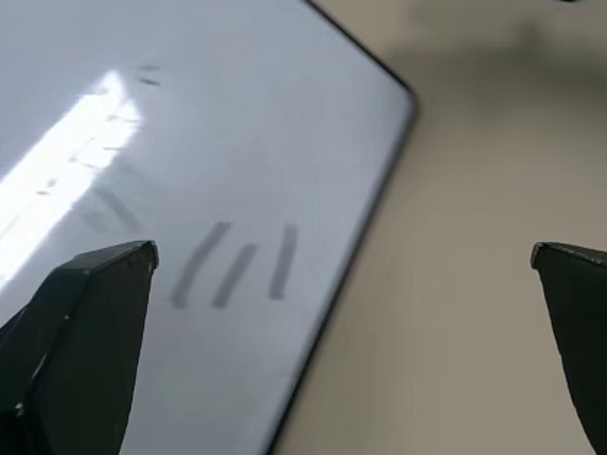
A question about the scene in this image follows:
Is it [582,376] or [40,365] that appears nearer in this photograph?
[40,365]

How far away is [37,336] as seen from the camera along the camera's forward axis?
67 millimetres

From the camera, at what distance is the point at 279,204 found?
21.8 cm

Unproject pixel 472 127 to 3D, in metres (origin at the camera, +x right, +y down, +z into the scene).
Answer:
(0.082, -0.049, 0.278)

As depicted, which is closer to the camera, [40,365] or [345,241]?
[40,365]

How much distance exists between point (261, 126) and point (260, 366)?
0.094 m

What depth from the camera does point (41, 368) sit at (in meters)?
0.063

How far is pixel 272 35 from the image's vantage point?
0.248m

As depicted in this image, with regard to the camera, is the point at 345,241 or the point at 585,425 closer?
the point at 585,425

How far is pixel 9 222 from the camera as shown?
6.55 inches

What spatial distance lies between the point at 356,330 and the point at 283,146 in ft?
0.253

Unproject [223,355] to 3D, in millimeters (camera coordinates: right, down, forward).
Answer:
(-26, 41, 186)

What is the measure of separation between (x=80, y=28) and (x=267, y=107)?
0.246ft

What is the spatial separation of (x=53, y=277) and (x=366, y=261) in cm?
16.5

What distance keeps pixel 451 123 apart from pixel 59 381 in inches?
9.74

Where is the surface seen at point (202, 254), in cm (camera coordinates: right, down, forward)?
(-3.4, 0.9, 19.5)

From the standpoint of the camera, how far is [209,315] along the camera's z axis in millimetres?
188

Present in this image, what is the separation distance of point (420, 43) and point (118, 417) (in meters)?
0.284

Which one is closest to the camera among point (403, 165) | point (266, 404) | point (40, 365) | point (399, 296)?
point (40, 365)

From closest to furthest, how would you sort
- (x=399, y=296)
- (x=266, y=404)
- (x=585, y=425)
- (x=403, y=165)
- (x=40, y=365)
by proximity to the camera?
(x=40, y=365) → (x=585, y=425) → (x=266, y=404) → (x=399, y=296) → (x=403, y=165)

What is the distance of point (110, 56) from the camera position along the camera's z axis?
20.3 centimetres

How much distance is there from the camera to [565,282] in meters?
0.096

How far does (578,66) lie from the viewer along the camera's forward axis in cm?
30.1
